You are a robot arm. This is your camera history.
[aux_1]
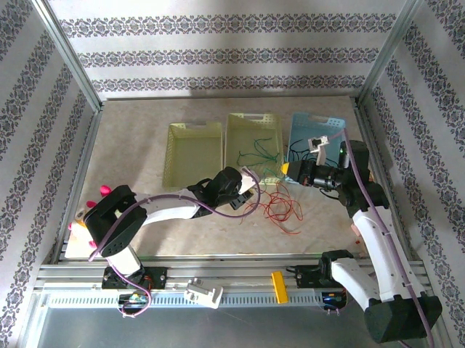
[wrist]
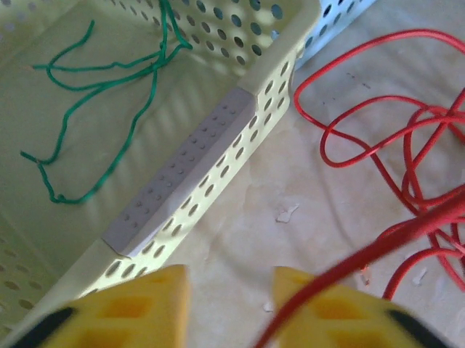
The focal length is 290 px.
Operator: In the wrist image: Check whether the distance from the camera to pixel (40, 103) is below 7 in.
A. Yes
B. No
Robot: B
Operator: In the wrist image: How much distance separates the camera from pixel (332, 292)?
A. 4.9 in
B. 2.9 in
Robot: B
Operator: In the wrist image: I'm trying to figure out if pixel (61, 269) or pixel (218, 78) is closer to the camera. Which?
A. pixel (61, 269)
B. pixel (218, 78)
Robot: A
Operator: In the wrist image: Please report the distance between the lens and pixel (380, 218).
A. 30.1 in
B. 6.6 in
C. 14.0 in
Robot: B
